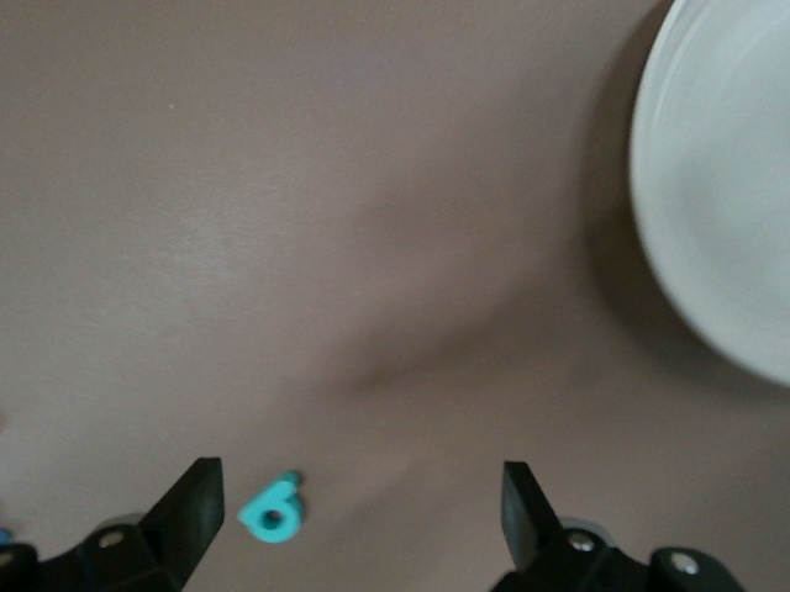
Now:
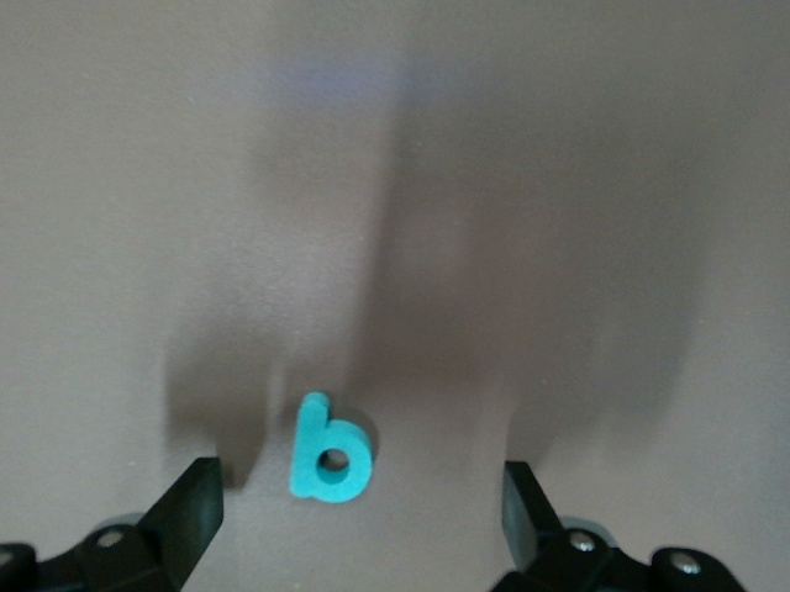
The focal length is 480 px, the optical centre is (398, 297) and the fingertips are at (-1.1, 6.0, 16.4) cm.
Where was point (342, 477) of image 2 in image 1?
[278, 526]
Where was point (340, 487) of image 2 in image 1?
[275, 532]
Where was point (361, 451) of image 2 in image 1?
[293, 514]
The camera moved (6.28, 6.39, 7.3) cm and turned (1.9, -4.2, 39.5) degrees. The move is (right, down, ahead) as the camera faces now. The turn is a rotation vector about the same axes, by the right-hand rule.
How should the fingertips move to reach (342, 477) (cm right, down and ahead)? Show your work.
In image 1: (278, 526)
Lens distortion: small
With the camera's turn undone = (278, 526) rotated by (-1.9, 4.2, -39.5) degrees = (490, 557)
Parallax in x = 490 - 342 = 148 px
Pixels from centre = 490 - 398 = 92 px
Depth = (focal length * move right - pixels from centre * move ahead) / parallax = (480 * 6.28 - 92 * 7.3) / 148 = (3014.4 - 671.6) / 148 = 2342.8 / 148 = 15.8 cm
Right of the camera = (x - centre x) * depth / focal length = (342 - 398) * 15.8 / 480 = -1.8 cm
Down from the camera = (y - centre y) * depth / focal length = (477 - 297) * 15.8 / 480 = 5.9 cm
From the fingertips = (right, down, depth) - fingertips = (-1.8, 5.9, 15.8) - (-1.1, 6.0, 16.4) = (-0.7, -0.1, -0.6) cm
Would the fingertips close on that exact spot? yes
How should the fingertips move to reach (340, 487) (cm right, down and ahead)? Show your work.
In image 1: (275, 532)
Lens distortion: small
With the camera's turn undone = (275, 532) rotated by (-1.9, 4.2, -39.5) degrees = (492, 564)
Parallax in x = 492 - 340 = 152 px
Pixels from centre = 492 - 398 = 94 px
Depth = (focal length * move right - pixels from centre * move ahead) / parallax = (480 * 6.28 - 94 * 7.3) / 152 = (3014.4 - 686.2) / 152 = 2328.2 / 152 = 15.3 cm
Right of the camera = (x - centre x) * depth / focal length = (340 - 398) * 15.3 / 480 = -1.8 cm
Down from the camera = (y - centre y) * depth / focal length = (487 - 297) * 15.3 / 480 = 6.1 cm
From the fingertips = (right, down, depth) - fingertips = (-1.8, 6.1, 15.3) - (-1.1, 6.0, 16.4) = (-0.7, 0.1, -1.1) cm
Would the fingertips close on that exact spot? yes
